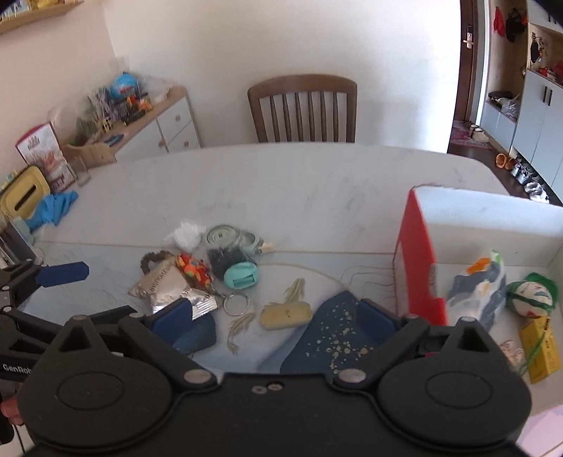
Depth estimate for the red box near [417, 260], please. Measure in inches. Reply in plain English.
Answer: The red box near [417, 260] appears at a camera distance of 7.8 in.
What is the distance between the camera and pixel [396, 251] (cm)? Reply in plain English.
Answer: Pixel [396, 251] appears at a camera distance of 27.9 cm.
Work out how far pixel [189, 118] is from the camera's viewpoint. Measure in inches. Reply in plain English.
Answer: From the viewpoint of this photo, pixel [189, 118] is 43.8 in away.
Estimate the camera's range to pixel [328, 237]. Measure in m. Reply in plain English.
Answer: Pixel [328, 237] appears at a camera distance of 0.340 m.
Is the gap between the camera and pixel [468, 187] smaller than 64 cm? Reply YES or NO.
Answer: YES
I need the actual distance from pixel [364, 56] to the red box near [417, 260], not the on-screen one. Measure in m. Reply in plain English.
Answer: The Euclidean distance from pixel [364, 56] to the red box near [417, 260] measures 1.055 m.
